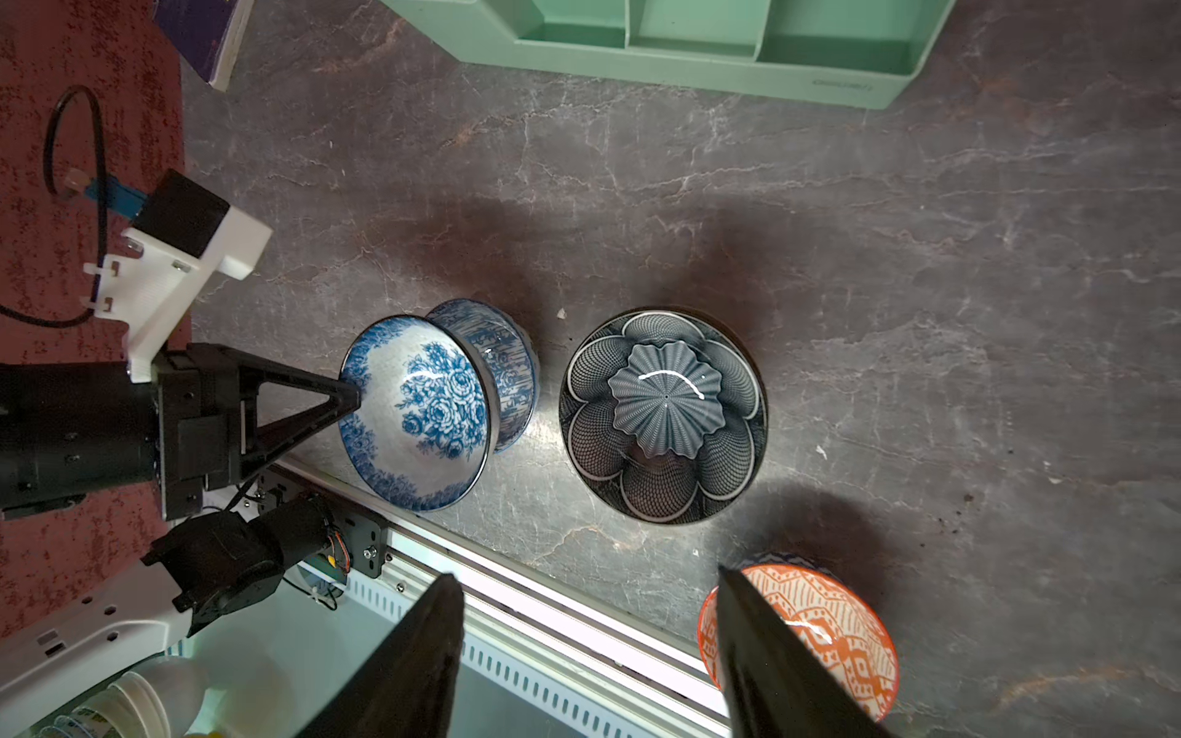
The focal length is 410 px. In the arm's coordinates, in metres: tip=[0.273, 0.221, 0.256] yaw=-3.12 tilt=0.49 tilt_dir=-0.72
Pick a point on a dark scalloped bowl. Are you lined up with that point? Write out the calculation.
Dark scalloped bowl: at (665, 416)
Spot straight below the gripper: (690, 408)
Error right in the image ≈ -0.016 m
Error up in the image ≈ -0.007 m
Image right, in the arm's axes = (cos(yaw), sin(yaw)) = (cos(-3.12), sin(-3.12)) = (-1.000, -0.022)
Image up, in the arm's axes = (-sin(yaw), cos(yaw)) = (0.022, -1.000)
Move = error right × image right + error up × image up = -0.016 × (-1.000, -0.022) + (-0.007) × (0.022, -1.000) = (0.016, 0.007) m
Goal = tip + move = (0.273, 0.221) + (0.016, 0.007) = (0.289, 0.228) m
Length of the move = √(0.016² + 0.007²) = 0.017 m
Lined up (within 0.02 m)? 0.017 < 0.02, so yes
